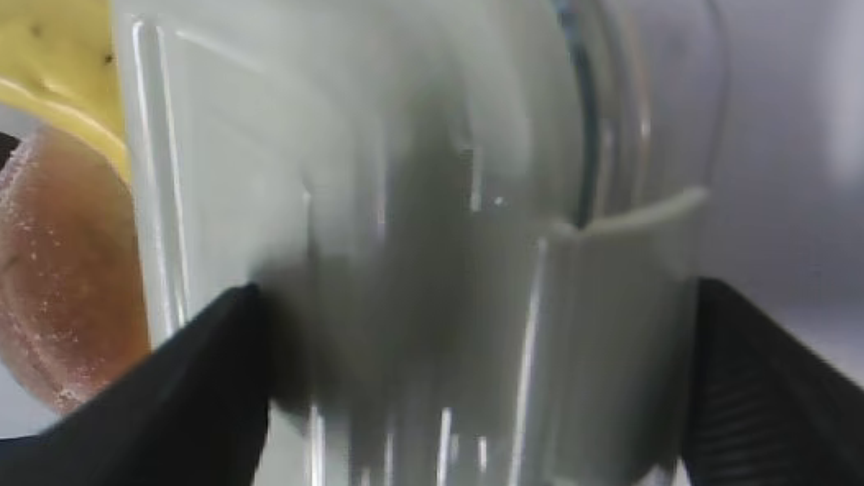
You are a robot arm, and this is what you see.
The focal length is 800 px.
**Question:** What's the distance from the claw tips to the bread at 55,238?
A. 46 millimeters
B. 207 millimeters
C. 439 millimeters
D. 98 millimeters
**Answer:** B

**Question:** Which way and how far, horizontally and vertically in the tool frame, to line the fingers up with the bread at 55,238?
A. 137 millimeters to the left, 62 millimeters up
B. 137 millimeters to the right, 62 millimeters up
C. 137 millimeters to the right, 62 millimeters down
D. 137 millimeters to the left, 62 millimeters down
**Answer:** D

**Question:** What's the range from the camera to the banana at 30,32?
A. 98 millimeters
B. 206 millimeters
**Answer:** B

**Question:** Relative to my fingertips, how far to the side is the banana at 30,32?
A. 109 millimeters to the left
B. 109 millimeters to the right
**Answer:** A

